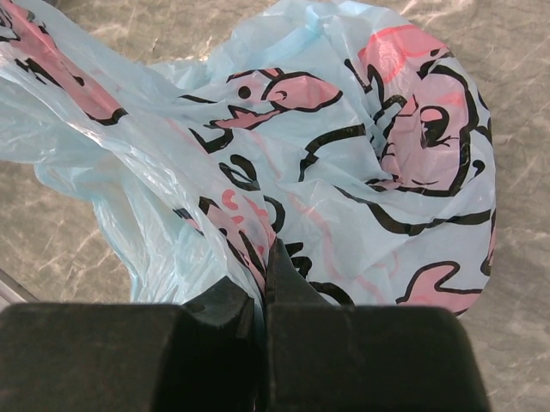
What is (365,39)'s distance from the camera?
0.201m

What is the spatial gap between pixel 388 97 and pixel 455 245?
0.094m

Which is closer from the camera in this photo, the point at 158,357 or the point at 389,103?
the point at 158,357

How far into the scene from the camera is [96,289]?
1.159ft

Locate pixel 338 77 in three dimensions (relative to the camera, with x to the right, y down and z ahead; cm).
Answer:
(3.4, -7.6, 20.2)

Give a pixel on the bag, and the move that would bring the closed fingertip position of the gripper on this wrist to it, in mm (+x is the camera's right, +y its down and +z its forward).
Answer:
(345,154), offset (40, -46, 37)

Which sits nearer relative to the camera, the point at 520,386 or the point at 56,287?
the point at 520,386

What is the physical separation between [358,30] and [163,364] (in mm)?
217

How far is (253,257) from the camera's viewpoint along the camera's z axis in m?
0.118

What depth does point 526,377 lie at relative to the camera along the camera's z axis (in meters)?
0.239

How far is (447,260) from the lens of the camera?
169 mm

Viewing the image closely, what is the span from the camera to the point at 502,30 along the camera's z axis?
0.231m

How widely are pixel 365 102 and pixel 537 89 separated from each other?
127 mm

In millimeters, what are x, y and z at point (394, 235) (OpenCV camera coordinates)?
(54, 15, 161)

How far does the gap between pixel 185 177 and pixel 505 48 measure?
241 millimetres

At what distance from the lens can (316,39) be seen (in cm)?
21.3

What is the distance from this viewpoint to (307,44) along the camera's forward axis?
0.700 ft

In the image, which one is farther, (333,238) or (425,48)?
(425,48)
